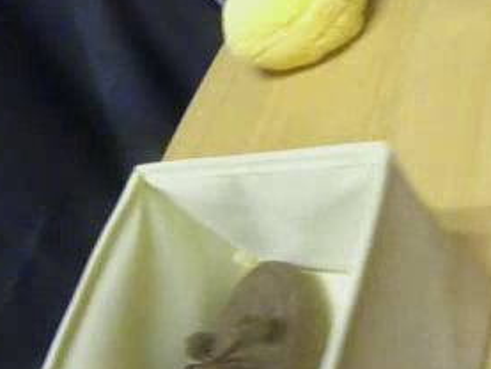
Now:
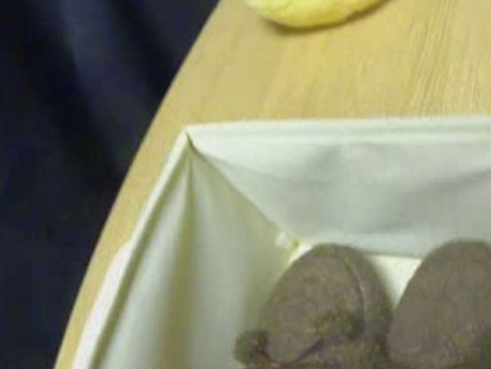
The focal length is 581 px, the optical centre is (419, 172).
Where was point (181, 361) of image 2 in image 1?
[142, 361]
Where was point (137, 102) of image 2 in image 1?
[155, 145]
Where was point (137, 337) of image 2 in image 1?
[98, 337]
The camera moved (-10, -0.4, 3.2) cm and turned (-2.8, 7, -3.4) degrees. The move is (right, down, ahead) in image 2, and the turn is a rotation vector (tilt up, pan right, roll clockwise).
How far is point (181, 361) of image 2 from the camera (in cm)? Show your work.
Match in image 1: (142, 361)
Lens distortion: too large to triangulate
Depth by eye ≈ 27.9 cm
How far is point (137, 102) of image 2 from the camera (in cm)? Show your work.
Match in image 1: (155, 145)
Lens distortion: too large to triangulate
Depth by eye ≈ 98.9 cm
